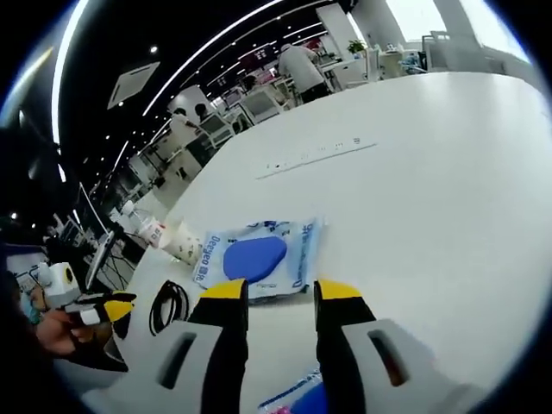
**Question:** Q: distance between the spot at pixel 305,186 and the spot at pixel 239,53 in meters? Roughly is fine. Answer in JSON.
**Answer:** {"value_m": 5.7}

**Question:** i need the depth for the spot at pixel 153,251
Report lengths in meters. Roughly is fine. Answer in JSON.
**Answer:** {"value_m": 0.5}

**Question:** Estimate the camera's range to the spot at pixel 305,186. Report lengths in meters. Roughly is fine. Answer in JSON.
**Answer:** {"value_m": 0.3}

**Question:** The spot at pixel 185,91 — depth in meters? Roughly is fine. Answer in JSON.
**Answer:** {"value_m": 4.2}

